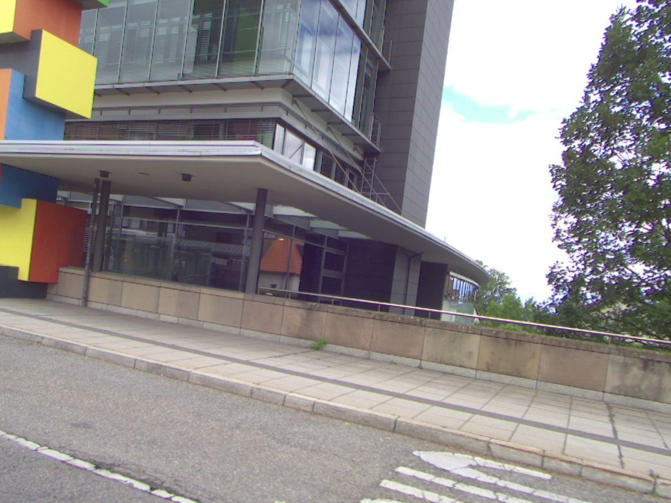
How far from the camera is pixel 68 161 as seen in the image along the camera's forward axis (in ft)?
38.3

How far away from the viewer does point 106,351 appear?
7.90 metres

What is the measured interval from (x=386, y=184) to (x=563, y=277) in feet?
30.2

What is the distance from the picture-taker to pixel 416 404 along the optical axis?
23.2 ft

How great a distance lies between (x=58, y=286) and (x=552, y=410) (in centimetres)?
1227

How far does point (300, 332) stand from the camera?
11371 millimetres

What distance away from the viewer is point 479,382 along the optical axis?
959 cm

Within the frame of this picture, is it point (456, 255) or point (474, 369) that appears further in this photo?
point (456, 255)

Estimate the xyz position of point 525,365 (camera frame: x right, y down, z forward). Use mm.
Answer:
(3256, 1905, 9700)

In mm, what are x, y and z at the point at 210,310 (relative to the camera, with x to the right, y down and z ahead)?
(-2825, 1289, 12265)

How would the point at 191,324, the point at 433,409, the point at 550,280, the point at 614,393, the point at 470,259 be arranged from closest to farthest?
the point at 433,409 → the point at 614,393 → the point at 191,324 → the point at 550,280 → the point at 470,259

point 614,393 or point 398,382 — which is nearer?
point 398,382

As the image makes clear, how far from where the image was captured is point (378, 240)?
73.1 ft

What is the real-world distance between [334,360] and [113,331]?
417 centimetres

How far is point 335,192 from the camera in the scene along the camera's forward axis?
39.4ft

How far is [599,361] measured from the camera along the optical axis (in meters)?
9.29

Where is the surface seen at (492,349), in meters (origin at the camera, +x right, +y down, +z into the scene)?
(2.75, 1.66, 9.92)

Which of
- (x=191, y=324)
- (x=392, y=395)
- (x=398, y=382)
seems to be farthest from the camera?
(x=191, y=324)

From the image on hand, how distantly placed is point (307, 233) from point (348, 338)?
12038 mm

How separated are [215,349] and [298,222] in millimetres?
9837

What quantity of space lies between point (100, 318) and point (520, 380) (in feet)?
28.0

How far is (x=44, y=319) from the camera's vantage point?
10.3m

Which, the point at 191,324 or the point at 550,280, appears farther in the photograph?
the point at 550,280
